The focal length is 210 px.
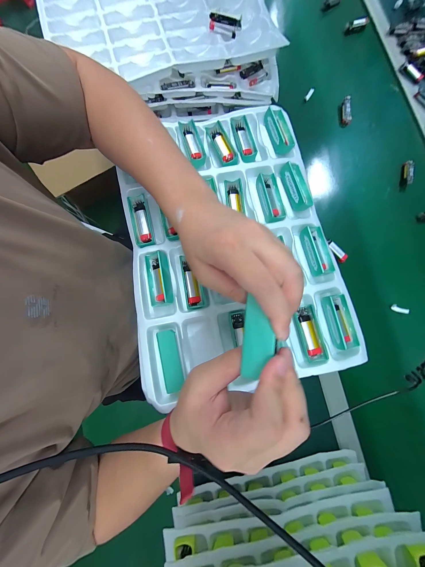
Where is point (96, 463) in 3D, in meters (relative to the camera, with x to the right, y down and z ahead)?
(-0.153, 0.239, 0.278)

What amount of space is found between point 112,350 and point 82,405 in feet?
0.274

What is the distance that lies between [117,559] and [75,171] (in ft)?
7.232

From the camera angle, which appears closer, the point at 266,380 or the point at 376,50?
the point at 266,380

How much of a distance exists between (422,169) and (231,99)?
500 millimetres

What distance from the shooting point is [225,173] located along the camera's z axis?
34.6 centimetres

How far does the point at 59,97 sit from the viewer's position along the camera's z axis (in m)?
0.213

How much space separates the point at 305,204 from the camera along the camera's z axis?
340 millimetres

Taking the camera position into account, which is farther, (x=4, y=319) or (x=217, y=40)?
(x=217, y=40)

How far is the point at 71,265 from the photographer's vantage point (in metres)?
0.232

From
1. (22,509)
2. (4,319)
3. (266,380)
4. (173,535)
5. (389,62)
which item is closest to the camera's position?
(266,380)

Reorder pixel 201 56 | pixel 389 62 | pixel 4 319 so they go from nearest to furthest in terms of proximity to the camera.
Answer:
pixel 4 319 → pixel 201 56 → pixel 389 62

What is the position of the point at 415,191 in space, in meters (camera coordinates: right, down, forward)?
(0.494, -0.224, 0.509)

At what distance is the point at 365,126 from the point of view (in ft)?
1.842

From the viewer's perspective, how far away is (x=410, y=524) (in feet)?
0.829

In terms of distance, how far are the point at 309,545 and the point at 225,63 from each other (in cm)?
79.2

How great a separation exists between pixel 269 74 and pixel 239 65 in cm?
8.3

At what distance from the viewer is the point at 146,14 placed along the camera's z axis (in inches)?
17.92

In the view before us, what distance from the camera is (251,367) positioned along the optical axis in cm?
15.8

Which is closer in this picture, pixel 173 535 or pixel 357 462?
pixel 173 535

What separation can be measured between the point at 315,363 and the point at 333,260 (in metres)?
0.157

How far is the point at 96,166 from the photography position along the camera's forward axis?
2.877ft

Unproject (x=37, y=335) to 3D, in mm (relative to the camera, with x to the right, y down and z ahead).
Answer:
(-162, 49, 194)
